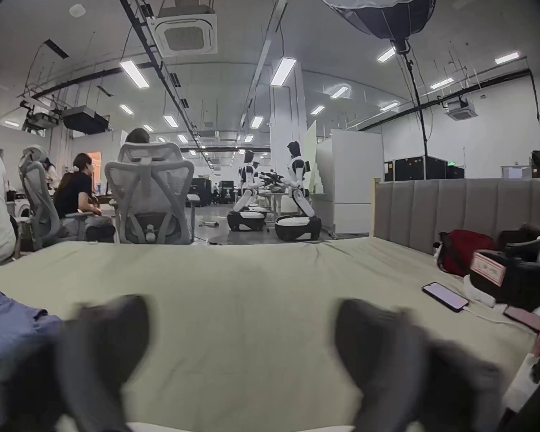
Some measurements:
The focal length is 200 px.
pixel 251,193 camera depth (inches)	150.1
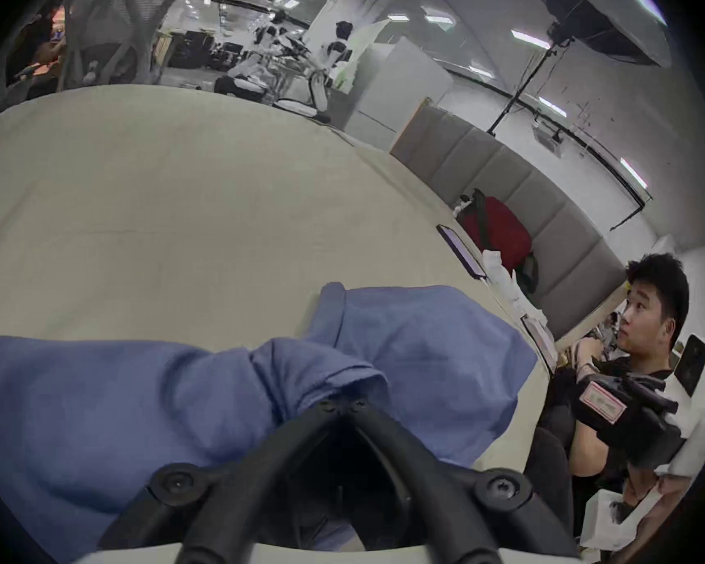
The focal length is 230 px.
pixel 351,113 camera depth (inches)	97.1
